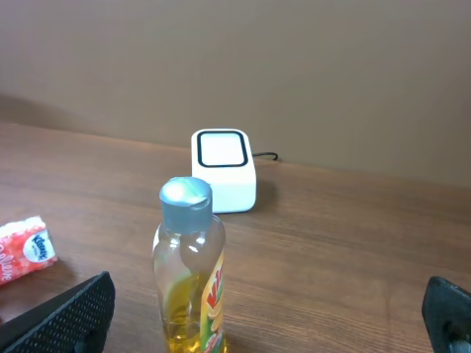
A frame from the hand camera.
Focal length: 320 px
Question: Determine which is closer to the fingertips between the scanner and the bottle.
Answer: the bottle

Question: Fingertips to the packet, what's the distance? Answer in m.
Answer: 0.334 m

